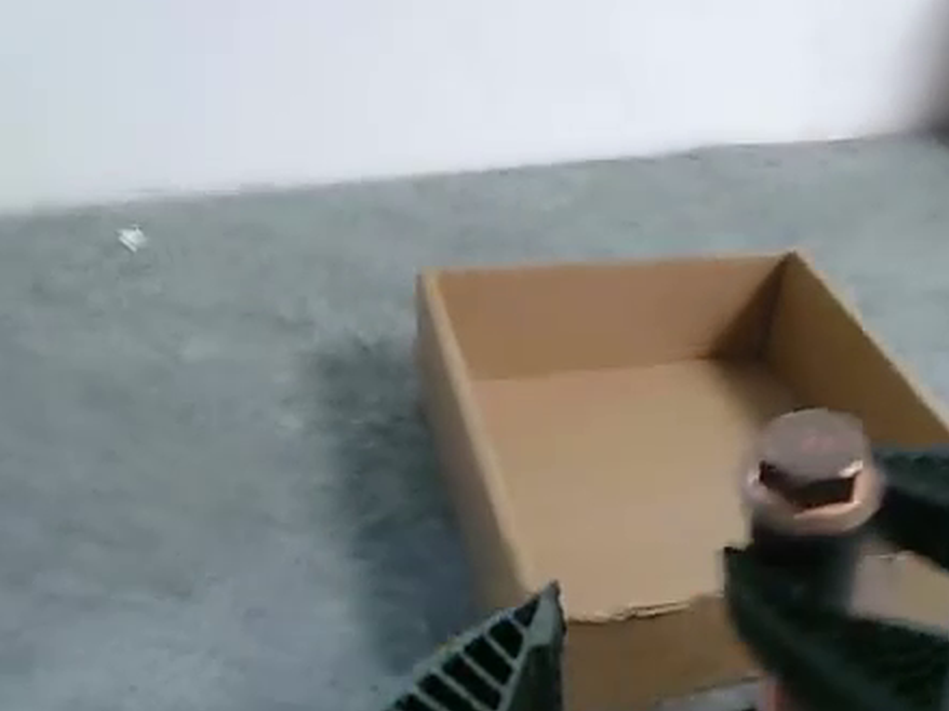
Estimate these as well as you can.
Distance of the copper-coloured hex-head bolt at [809, 480] from the lens? Report lengths in millimetres. Just the number. -> 127
The copper-coloured hex-head bolt at [809, 480]: how wide? Report lengths in millimetres. Just the number. -> 18
